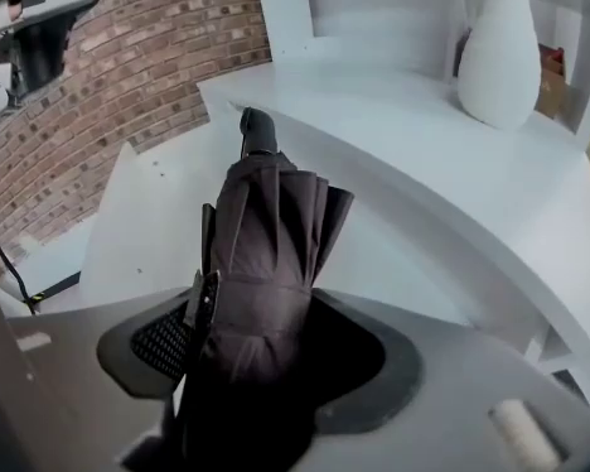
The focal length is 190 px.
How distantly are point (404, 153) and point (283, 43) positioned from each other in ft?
2.758

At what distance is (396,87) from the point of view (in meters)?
0.229

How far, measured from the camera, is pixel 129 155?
0.262 m

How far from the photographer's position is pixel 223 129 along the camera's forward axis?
13.11 inches

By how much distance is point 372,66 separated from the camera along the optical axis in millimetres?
360

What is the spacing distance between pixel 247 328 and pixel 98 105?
96.1 centimetres

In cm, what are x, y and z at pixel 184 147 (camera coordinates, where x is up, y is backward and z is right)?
(17.9, -31.9, -22.5)

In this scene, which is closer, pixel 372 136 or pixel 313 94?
pixel 372 136

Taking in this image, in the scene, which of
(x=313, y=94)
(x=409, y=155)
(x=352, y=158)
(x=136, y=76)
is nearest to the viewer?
(x=409, y=155)

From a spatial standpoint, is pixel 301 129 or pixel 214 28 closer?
pixel 301 129

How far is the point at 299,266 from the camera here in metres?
0.095

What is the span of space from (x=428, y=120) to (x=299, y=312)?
0.676 ft

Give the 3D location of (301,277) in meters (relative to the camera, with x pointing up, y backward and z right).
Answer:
(-0.020, -0.096, 0.004)

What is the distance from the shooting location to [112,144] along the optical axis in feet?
1.729

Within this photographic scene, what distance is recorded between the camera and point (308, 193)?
0.091m

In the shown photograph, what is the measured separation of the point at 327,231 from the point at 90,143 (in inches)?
39.85

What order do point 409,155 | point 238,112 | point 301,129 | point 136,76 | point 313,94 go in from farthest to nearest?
point 136,76 > point 238,112 > point 313,94 > point 301,129 > point 409,155

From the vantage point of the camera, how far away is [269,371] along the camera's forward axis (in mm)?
82

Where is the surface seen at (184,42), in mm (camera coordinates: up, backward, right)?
(753, -423, -409)

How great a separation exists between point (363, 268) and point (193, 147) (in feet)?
1.229

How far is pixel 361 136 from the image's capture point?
0.143 meters

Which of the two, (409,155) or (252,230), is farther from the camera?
(409,155)

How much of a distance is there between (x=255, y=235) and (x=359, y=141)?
11.3 cm
